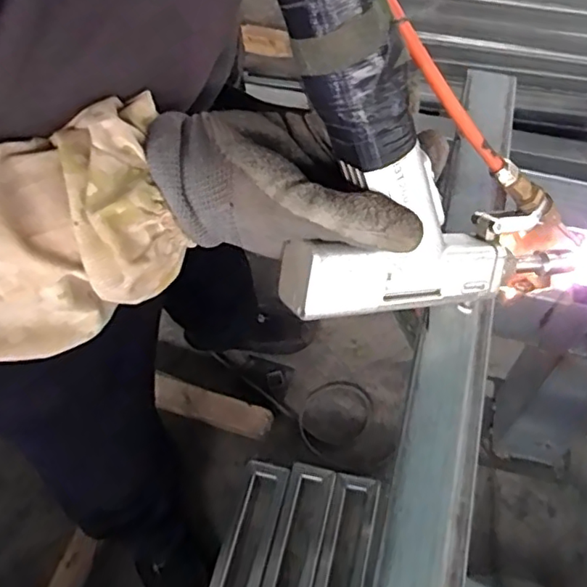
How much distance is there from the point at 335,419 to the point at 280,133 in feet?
3.247

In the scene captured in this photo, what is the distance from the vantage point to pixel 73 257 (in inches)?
11.16

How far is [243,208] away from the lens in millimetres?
270

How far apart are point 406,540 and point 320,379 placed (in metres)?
0.980

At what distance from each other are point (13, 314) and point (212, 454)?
974 millimetres

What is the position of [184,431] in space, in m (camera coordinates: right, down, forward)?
(-0.209, 0.269, 1.233)

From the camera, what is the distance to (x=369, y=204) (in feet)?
0.870

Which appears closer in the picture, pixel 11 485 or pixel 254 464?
pixel 254 464

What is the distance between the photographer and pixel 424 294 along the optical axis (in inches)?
12.20

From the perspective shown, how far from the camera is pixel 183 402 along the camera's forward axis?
121.9 cm

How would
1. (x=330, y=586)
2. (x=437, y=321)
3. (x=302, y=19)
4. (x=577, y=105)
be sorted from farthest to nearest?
(x=577, y=105), (x=330, y=586), (x=437, y=321), (x=302, y=19)

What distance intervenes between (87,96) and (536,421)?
564 millimetres

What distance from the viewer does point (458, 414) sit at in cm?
33.2

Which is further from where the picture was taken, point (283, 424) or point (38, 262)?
point (283, 424)

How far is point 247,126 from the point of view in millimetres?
302

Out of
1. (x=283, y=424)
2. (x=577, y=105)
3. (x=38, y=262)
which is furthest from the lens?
(x=577, y=105)

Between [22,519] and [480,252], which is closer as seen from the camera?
[480,252]

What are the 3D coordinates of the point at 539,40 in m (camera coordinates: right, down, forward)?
(0.617, -0.636, 1.291)

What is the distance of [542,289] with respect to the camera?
0.411 m

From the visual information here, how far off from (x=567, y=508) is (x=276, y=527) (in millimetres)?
563

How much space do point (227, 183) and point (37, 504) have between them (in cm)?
118.5

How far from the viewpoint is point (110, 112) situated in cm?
27.1

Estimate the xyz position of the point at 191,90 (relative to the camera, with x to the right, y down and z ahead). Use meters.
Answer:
(-0.061, -0.126, 0.350)
